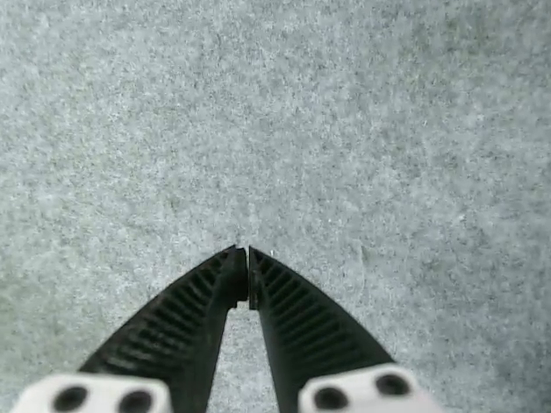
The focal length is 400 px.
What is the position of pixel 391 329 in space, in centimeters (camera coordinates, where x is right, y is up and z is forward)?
(7.0, -7.4, 24.3)

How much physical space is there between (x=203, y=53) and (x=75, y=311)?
0.206m

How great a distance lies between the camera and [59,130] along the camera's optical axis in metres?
0.255

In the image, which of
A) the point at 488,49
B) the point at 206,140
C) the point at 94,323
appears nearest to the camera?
the point at 488,49

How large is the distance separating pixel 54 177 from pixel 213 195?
111 millimetres

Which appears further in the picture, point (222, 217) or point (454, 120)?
point (222, 217)

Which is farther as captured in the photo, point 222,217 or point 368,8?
point 222,217

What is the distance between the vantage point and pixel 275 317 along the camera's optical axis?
102mm

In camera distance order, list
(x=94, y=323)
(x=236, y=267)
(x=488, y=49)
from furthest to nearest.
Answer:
(x=94, y=323)
(x=488, y=49)
(x=236, y=267)

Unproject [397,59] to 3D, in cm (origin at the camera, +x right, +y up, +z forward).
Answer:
(6.2, 7.5, 20.4)

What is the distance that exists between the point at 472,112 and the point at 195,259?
18.1 centimetres

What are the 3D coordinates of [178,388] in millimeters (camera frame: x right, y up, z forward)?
(-19, -36, 80)

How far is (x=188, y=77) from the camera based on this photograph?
0.751 feet

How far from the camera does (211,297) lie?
10.8cm

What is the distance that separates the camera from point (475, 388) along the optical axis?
24.2 centimetres

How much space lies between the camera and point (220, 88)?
0.227 m

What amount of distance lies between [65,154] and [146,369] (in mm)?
218

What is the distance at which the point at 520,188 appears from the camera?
8.18 inches

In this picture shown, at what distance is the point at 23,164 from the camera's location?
10.53 inches

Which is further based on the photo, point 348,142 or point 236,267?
point 348,142

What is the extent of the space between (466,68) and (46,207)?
0.889 feet

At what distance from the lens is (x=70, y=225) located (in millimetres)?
273

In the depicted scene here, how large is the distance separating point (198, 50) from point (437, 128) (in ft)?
0.449
